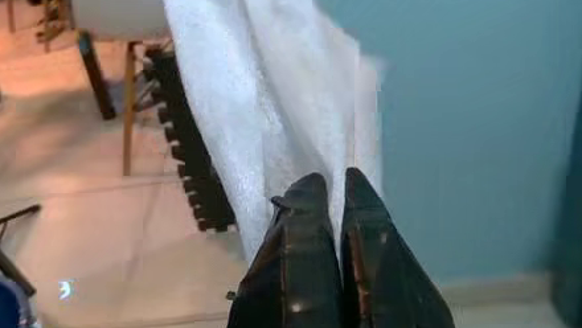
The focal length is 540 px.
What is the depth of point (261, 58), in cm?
12.0
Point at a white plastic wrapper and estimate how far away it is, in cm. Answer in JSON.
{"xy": [279, 86], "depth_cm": 11.5}
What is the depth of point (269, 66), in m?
0.12
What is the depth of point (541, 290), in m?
0.96
